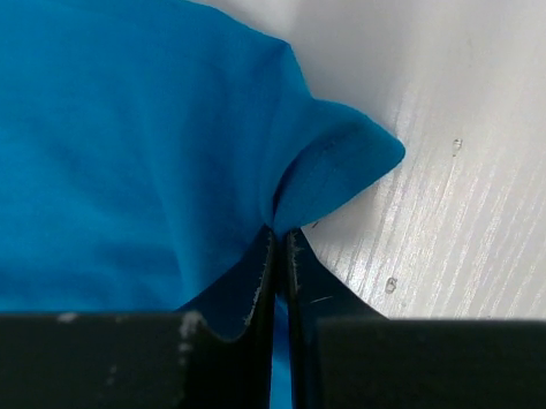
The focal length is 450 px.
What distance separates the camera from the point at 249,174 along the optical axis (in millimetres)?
139

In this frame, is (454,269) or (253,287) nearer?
(253,287)

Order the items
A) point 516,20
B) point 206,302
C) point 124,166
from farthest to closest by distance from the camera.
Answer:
point 124,166 → point 516,20 → point 206,302

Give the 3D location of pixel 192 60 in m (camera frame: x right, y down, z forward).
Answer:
(-0.023, -0.042, 0.128)

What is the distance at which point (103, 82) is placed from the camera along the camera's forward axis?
0.13m

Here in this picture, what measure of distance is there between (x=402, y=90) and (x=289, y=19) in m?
0.04

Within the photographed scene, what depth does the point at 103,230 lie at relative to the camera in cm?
15.2

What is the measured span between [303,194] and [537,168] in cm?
7.2

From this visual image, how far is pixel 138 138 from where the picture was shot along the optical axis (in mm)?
139

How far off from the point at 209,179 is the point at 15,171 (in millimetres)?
64

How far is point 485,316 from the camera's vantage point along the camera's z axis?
0.510ft

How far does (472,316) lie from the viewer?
0.16 metres

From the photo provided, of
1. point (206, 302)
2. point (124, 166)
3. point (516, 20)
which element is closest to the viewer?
point (206, 302)

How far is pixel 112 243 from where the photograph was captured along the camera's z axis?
0.15 meters

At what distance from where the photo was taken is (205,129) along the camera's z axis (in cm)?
13.5

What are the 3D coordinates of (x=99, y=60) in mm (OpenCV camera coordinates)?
(-51, -43, 132)

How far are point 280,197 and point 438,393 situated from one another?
0.11m

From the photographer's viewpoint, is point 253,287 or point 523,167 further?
point 523,167

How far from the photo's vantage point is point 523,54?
0.12 m

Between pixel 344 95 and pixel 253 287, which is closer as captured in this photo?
pixel 253 287

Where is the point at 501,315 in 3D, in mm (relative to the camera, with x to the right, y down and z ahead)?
(79, 38, 155)

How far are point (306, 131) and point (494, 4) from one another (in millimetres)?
63
